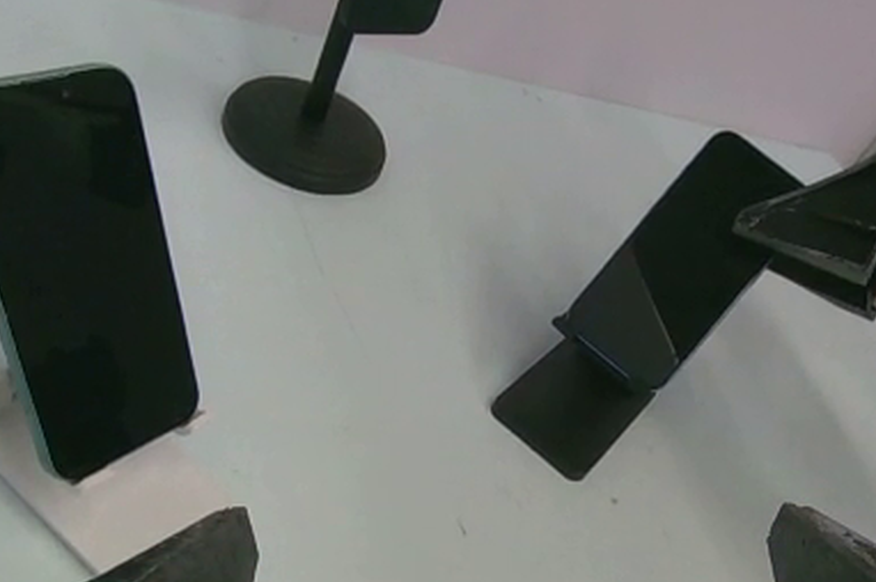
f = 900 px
[request] If you ran np.fliplr on the photo, which side would the small white stand at (x=111, y=516) appear on, right or left?
[reply] right
[request] From the camera's view, is it false that the phone is to the left of the gripper?
[reply] no
[request] Would the phone appear on the right or left if this photo were shown unmirrored?
[reply] left
[request] After a vertical flip of this frame, where would the small white stand at (x=111, y=516) appear: right or left?
[reply] left
